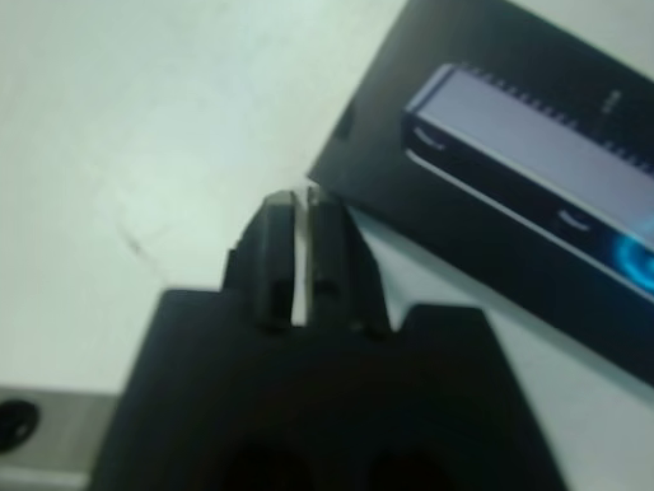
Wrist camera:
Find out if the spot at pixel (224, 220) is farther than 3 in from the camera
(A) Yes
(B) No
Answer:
A
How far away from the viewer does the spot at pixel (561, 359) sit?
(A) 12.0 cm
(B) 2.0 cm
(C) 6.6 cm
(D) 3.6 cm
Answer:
A
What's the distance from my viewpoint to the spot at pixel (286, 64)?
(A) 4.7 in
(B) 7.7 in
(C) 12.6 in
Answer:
A
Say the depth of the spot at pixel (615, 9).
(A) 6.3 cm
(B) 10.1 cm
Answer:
B
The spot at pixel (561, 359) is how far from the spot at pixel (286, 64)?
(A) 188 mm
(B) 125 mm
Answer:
B
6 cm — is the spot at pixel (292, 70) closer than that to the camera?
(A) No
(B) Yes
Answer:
A
